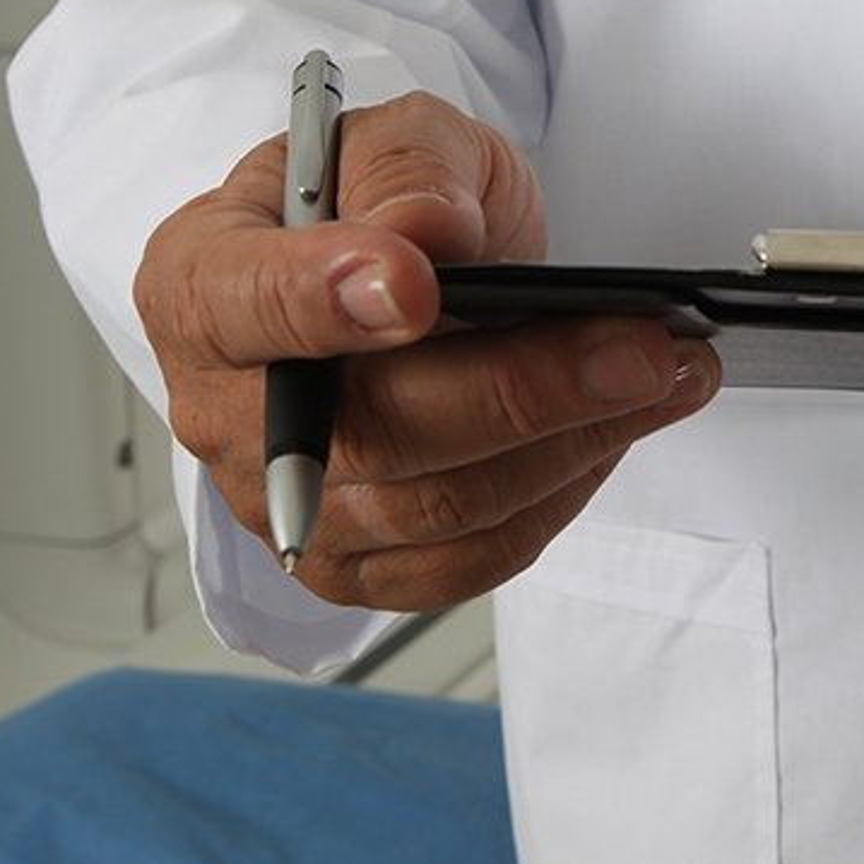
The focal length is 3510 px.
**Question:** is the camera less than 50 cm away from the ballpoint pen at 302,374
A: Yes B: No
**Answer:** B: No

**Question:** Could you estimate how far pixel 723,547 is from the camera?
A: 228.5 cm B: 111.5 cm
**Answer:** B: 111.5 cm

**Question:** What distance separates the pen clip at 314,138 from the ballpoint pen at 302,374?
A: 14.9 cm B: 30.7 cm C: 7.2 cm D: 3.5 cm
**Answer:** C: 7.2 cm

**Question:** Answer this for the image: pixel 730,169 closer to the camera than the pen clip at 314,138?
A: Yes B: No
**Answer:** B: No

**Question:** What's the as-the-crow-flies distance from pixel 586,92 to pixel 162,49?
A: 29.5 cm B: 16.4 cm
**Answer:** B: 16.4 cm

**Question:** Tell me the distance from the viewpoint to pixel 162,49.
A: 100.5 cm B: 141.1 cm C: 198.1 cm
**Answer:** A: 100.5 cm

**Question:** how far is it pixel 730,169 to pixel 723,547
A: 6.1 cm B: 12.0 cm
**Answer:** B: 12.0 cm

